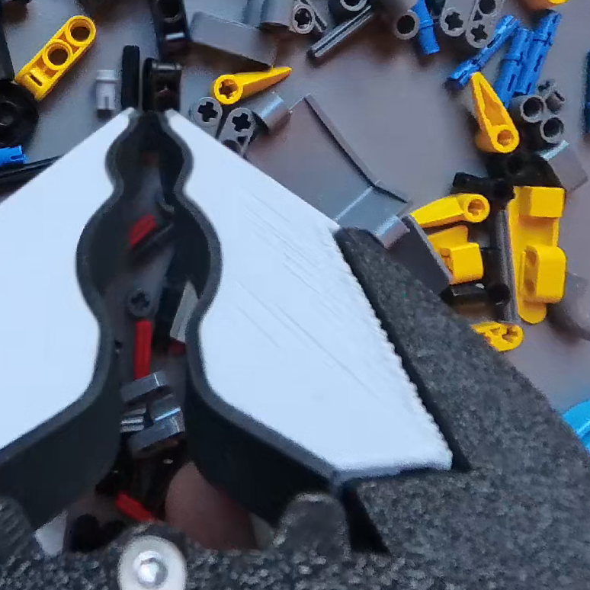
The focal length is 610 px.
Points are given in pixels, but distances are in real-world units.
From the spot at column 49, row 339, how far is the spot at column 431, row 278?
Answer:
Close to 109 millimeters.
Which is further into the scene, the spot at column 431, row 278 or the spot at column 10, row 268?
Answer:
The spot at column 431, row 278 lies farther out.
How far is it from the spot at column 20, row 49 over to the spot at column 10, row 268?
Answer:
Straight line: 81 millimeters.
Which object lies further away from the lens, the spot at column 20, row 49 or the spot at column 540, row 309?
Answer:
The spot at column 540, row 309.
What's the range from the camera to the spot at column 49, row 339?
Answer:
Approximately 76 millimeters.
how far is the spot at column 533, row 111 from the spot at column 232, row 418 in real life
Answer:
They're about 143 millimeters apart.
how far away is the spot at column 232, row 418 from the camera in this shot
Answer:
It's roughly 73 millimeters from the lens.
